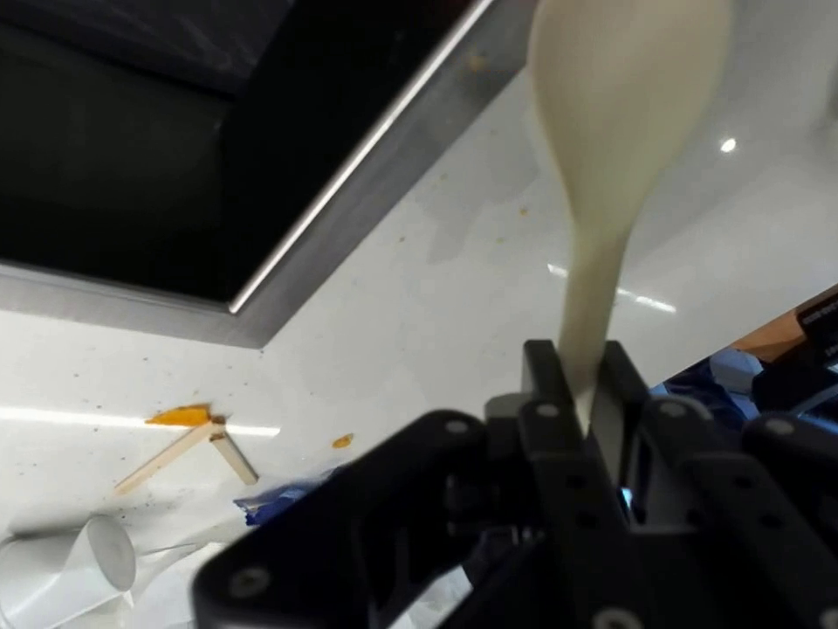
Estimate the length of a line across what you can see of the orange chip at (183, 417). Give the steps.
Physical size ≈ 2.3 cm
Endpoints: (146, 424), (211, 412)
Size in pixels = sqrt((211 - 146)^2 + (424 - 412)^2) = 66 px
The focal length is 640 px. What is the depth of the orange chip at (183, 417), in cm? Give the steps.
Depth = focal length * physical size / size in pixels = 640 * 2.3 / 66 = 22.3 cm
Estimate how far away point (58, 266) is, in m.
0.155
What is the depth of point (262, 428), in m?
0.257
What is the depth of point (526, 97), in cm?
14.4
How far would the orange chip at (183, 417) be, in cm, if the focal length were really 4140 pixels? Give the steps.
Depth = focal length * physical size / size in pixels = 4140 * 2.3 / 66 = 144.3 cm
